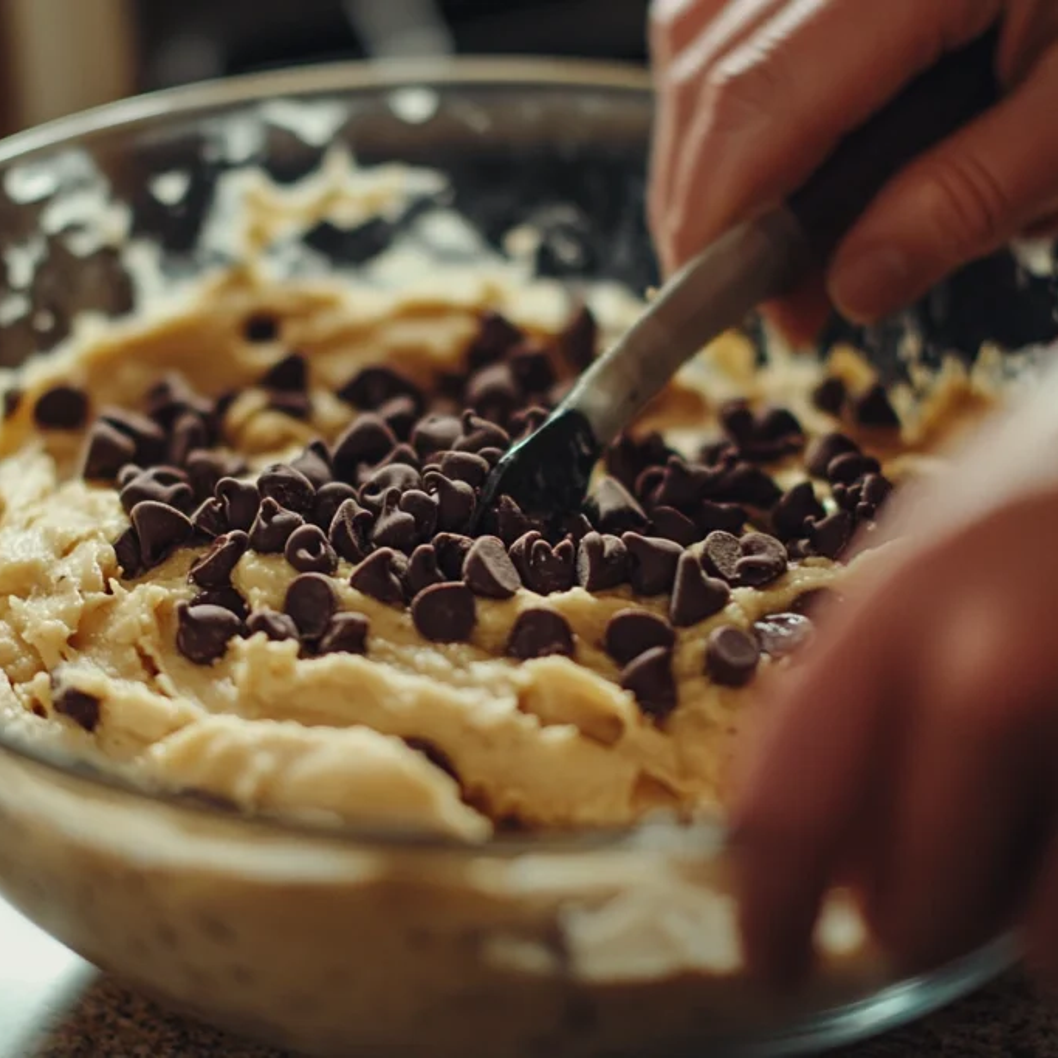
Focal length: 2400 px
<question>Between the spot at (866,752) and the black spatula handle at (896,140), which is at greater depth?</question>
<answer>the black spatula handle at (896,140)</answer>
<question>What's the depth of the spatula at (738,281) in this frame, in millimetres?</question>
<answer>423mm</answer>
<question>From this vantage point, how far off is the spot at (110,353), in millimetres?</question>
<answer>477mm</answer>
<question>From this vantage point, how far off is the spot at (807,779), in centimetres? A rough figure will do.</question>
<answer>29cm</answer>
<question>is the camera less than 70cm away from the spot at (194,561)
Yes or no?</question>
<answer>yes</answer>
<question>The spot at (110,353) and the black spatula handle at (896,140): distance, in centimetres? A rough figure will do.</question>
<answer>16cm</answer>
